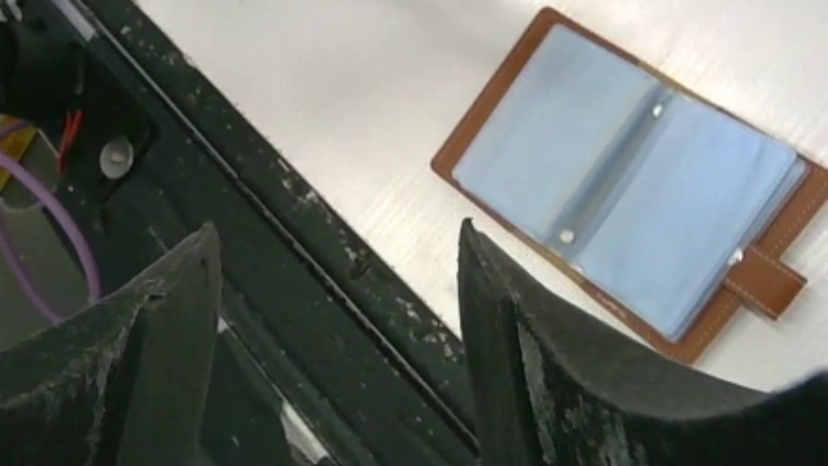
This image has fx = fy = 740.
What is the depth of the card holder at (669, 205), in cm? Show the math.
Real size ≈ 16.9 cm
Edges: (494, 79), (793, 296)
Apparent size = √((793 − 494)² + (296 − 79)²) = 369 px
Depth = focal length × real size / apparent size = 740 × 16.9 / 369 = 33.9 cm
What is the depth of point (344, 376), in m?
0.404
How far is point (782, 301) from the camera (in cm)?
29.7
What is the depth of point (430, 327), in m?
0.384
